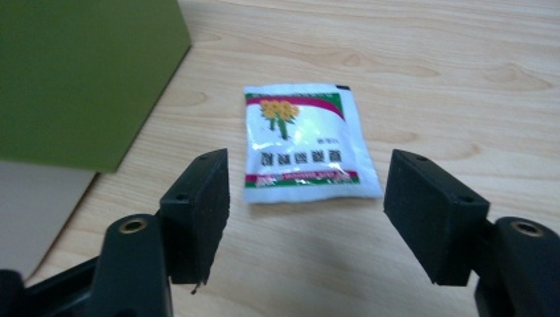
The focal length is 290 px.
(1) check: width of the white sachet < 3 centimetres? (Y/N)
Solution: N
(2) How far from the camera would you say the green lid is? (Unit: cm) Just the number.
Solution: 13.1
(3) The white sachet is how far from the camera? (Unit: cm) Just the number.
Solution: 15.9
